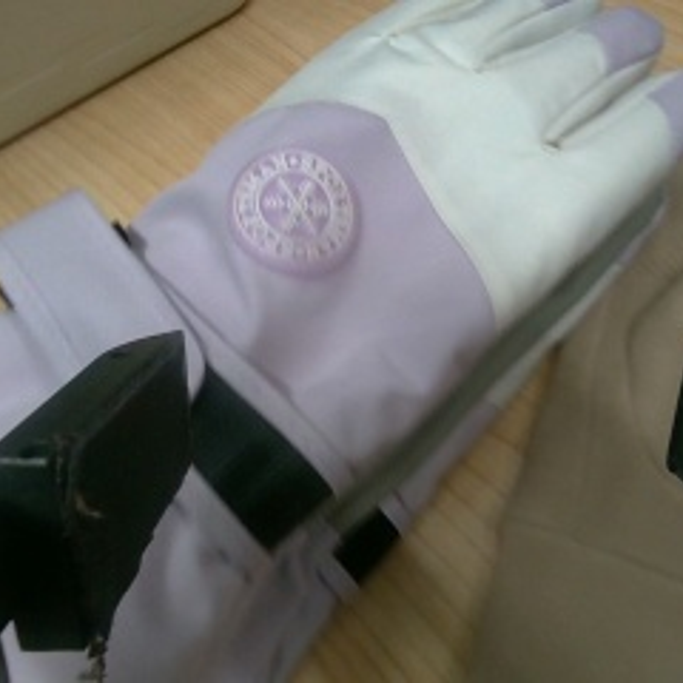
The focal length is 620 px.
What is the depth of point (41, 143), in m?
0.265
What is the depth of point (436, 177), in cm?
15.1
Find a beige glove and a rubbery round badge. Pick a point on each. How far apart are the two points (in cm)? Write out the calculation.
Beige glove: pixel (624, 604), depth ≈ 15.5 cm
Rubbery round badge: pixel (291, 197), depth ≈ 14.1 cm
Offset in the image plane ≈ 12.9 cm
Depth offset = 15.5 − 14.1 = 1.4 cm
Straight-line distance = √(offset in the image plane² + depth offset²) = √(12.9² + 1.4²) = 13.0 cm
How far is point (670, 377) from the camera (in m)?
0.185
